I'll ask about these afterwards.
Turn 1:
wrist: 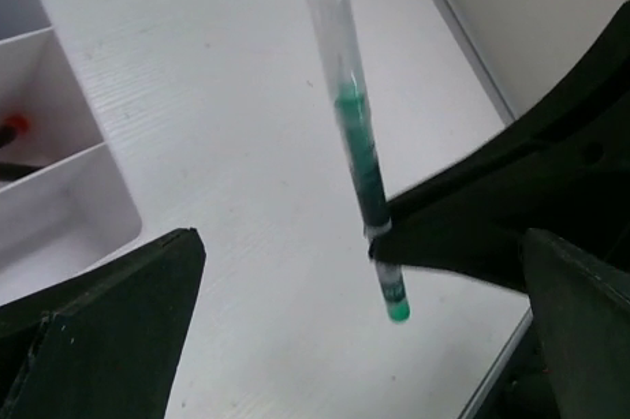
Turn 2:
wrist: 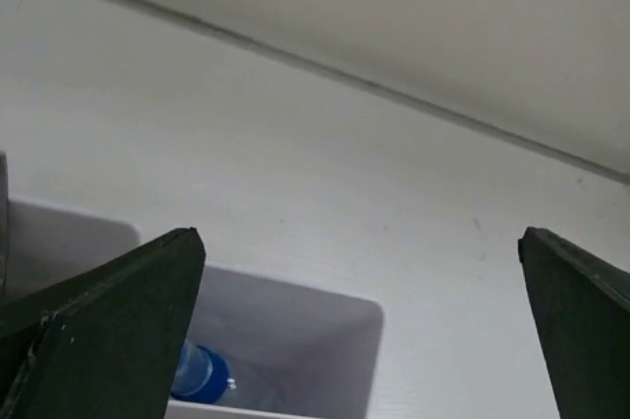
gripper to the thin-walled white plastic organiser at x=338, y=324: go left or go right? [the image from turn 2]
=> left
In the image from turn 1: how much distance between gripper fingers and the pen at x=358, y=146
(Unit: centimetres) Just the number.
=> 3.3
